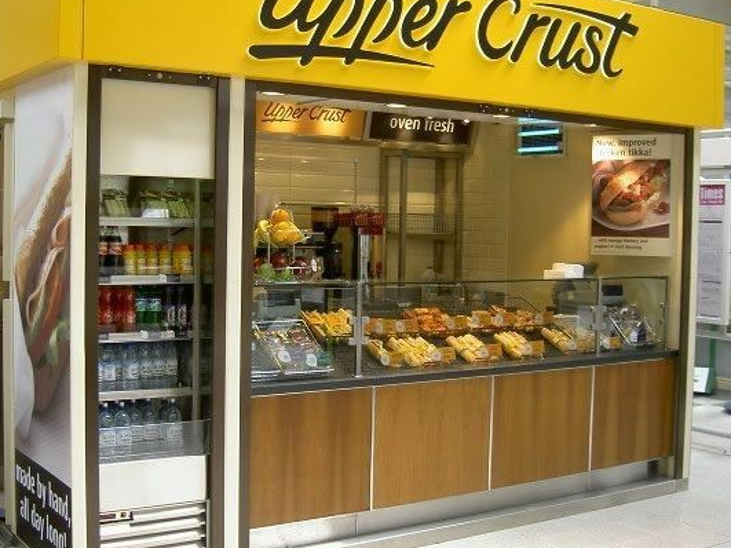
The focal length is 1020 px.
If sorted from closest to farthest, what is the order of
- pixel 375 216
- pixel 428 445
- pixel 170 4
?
pixel 170 4, pixel 428 445, pixel 375 216

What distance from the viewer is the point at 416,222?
9.47 meters

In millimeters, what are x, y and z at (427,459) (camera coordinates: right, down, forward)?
(331, 990, 5477)

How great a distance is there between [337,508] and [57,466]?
142cm

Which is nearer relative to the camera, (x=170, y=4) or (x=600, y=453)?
(x=170, y=4)

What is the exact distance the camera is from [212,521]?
15.4 feet

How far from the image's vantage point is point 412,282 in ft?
18.7

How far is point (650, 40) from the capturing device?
620 centimetres

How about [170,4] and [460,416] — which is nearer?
[170,4]

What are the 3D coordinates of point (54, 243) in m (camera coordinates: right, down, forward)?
(-1.38, -0.14, 4.50)

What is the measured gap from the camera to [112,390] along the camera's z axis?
4.72 meters

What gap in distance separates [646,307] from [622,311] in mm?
200

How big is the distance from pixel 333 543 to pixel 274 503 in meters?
0.46

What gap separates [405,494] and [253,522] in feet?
2.98

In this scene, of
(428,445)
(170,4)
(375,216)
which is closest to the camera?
(170,4)

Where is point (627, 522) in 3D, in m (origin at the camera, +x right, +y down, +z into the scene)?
(1.50, 1.43, 5.91)

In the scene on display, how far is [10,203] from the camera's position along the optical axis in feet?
16.9

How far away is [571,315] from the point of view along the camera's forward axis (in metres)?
6.35

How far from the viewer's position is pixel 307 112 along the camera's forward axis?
8156 millimetres

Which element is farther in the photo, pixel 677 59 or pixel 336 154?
pixel 336 154

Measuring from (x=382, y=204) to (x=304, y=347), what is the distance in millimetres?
4160

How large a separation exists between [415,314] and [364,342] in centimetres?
51

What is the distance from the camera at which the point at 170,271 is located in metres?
4.79
